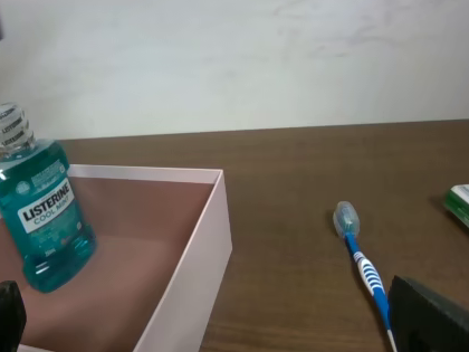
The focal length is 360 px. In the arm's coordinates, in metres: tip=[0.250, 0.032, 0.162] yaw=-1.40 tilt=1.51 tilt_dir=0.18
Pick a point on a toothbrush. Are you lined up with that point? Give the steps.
Toothbrush: pixel (345, 213)
Going straight down, the gripper lands: below the picture
Gap right in the picture: about 0.128 m
Gap up in the picture: about 0.229 m
Picture right, in the arm's axes = (cos(yaw), sin(yaw)) = (cos(-1.40), sin(-1.40)) = (0.170, -0.985)
Picture up, in the arm's axes = (-sin(yaw), cos(yaw)) = (0.985, 0.170)
Move = gap right * picture right + gap up * picture up = 0.128 * (0.170, -0.985) + 0.229 * (0.985, 0.170) = (0.247, -0.087) m
Target = tip + move = (0.250, 0.032) + (0.247, -0.087) = (0.497, -0.055) m
Distance to move = sqrt(0.247^2 + (-0.087)^2) = 0.262 m
Lined up (within 0.02 m)? 0.262 >= 0.02, so no
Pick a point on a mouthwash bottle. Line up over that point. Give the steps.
Mouthwash bottle: pixel (25, 184)
Going straight down, the gripper lands: below the picture
Gap right in the picture: about -0.151 m
Gap up in the picture: about 0.187 m
Picture right, in the arm's axes = (cos(yaw), sin(yaw)) = (cos(-1.40), sin(-1.40)) = (0.170, -0.985)
Picture up, in the arm's axes = (-sin(yaw), cos(yaw)) = (0.985, 0.170)
Move = gap right * picture right + gap up * picture up = -0.151 * (0.170, -0.985) + 0.187 * (0.985, 0.170) = (0.159, 0.181) m
Target = tip + move = (0.250, 0.032) + (0.159, 0.181) = (0.409, 0.213) m
Distance to move = sqrt(0.159^2 + 0.181^2) = 0.241 m
Lined up to begin with (within 0.02 m)? 0.241 >= 0.02, so no
